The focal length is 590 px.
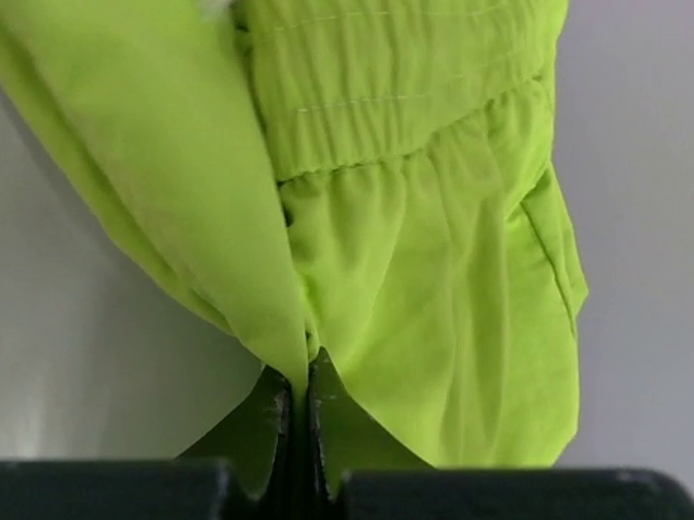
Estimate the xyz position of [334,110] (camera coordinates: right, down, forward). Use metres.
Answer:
(-0.004, -0.037, 0.149)

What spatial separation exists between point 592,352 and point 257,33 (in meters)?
0.341

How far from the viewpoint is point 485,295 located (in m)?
0.197

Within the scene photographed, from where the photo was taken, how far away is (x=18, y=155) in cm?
13.7

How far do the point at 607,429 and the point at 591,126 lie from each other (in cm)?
20.1

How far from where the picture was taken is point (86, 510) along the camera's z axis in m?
0.032

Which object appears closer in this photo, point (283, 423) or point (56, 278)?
point (283, 423)

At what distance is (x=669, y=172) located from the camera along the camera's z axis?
35.8 centimetres

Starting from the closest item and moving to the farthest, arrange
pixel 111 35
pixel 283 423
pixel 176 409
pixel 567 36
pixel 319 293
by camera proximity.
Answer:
pixel 283 423 → pixel 111 35 → pixel 319 293 → pixel 176 409 → pixel 567 36

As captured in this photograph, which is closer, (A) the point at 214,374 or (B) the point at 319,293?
(B) the point at 319,293

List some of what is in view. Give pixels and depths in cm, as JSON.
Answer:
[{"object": "cloth", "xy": [422, 227], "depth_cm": 17.5}]

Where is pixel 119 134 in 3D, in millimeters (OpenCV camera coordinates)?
(-47, -26, 119)

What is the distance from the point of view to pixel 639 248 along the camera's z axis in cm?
37.5

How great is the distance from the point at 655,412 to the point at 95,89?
0.388 metres

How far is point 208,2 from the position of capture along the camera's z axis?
135mm

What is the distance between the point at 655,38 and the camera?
35.1cm

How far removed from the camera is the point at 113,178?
0.403ft

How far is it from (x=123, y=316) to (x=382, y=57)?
3.89 inches
